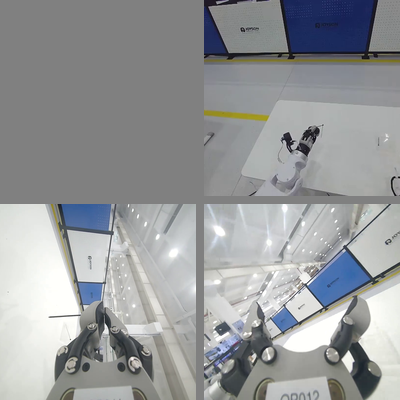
**Question:** farther from camera: the bag at pixel (63, 331) or the point at (165, 286)?
**Answer:** point at (165, 286)

**Question:** distance camera the point at (70, 265)
Use m. Number only.
**Answer:** 2.0

**Question:** Which would the camera see as farther away: the point at (79, 301) or the point at (118, 229)?
**Answer:** point at (118, 229)

**Question:** For this image, determine the depth of the point at (185, 354). Use m. Number only.
**Answer:** 2.3

**Question:** At what distance from the camera does the point at (185, 245) appear in m? Number only.
**Answer:** 2.6

**Question:** How far does the bag at pixel (63, 331) sit from the point at (70, 265) in m? Number only.
**Answer:** 1.8

